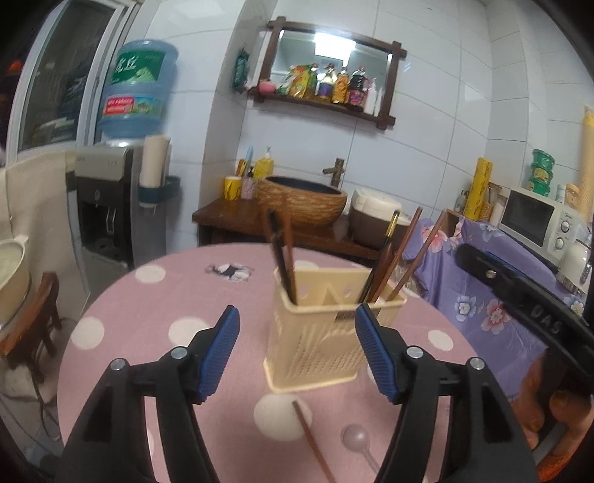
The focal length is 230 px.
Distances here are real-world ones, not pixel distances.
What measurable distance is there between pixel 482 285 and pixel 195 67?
152.8 cm

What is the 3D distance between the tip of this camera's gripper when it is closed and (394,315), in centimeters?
16.0

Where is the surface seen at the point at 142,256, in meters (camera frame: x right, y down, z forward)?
(-0.614, 0.030, 0.751)

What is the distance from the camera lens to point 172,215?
0.88 meters

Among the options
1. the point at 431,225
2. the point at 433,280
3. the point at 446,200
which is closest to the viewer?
the point at 433,280

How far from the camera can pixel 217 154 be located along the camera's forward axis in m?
0.91

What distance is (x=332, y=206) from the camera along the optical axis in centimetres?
84.8

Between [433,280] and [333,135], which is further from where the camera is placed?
[333,135]

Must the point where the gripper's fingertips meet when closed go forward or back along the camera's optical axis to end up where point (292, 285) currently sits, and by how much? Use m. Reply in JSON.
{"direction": "forward", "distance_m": 0.080}

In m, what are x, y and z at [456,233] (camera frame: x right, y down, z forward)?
(0.847, -0.086, 1.004)

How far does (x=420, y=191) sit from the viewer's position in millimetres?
1168

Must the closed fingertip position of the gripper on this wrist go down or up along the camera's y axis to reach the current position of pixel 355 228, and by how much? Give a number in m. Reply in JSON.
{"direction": "up", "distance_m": 0.112}

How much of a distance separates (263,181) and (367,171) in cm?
61.7

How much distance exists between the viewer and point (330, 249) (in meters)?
0.82

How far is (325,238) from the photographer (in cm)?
81.4

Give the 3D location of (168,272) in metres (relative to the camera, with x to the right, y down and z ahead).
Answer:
(-0.281, 0.051, 0.437)

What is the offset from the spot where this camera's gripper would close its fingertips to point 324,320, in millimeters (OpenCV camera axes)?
(25, 31, 75)

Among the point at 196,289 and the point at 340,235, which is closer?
the point at 196,289

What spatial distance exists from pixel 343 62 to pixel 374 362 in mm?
1357

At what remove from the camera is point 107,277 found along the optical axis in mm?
673

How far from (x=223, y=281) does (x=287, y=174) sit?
34.02 inches

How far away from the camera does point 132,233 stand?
2.161ft

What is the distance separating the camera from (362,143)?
3.586 feet

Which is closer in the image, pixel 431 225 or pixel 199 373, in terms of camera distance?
pixel 199 373

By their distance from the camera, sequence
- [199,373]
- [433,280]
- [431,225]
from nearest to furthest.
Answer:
[199,373]
[433,280]
[431,225]

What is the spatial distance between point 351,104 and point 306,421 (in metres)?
1.17

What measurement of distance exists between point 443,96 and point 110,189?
1.69 meters
